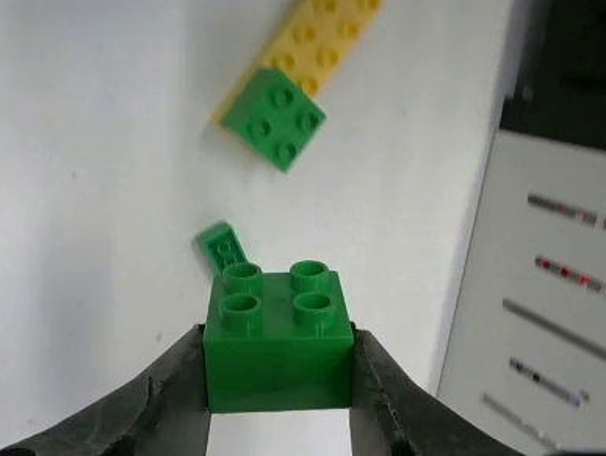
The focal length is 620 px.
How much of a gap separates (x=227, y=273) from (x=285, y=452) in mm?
242

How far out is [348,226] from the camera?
331 mm

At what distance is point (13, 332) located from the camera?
0.26 meters

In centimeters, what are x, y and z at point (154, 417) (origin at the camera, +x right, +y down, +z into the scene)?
(-2.2, 2.8, 8.9)

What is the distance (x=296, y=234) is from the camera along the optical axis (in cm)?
31.6

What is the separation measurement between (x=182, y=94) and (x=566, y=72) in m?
0.20

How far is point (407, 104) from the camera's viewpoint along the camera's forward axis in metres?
0.33

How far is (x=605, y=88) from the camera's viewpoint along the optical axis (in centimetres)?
30.2

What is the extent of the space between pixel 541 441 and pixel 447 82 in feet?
0.67

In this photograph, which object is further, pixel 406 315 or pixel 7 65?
pixel 406 315

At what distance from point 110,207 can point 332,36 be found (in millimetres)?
125

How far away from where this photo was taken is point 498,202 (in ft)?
1.18

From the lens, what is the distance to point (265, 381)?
5.18 inches

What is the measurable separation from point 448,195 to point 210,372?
10.15 inches

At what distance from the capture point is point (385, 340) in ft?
1.21

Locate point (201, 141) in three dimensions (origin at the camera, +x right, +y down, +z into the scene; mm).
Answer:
(-45, -38, 277)

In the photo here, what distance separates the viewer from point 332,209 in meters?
0.32

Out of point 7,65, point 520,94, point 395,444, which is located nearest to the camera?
point 395,444

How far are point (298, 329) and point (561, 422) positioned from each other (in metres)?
0.25

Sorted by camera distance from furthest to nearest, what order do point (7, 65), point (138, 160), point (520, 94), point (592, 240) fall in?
point (520, 94)
point (592, 240)
point (138, 160)
point (7, 65)

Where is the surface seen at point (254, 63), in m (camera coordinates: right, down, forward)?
(-0.022, -0.073, 0.279)

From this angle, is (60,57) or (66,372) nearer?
(60,57)

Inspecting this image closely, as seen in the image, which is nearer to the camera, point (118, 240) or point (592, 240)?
point (118, 240)
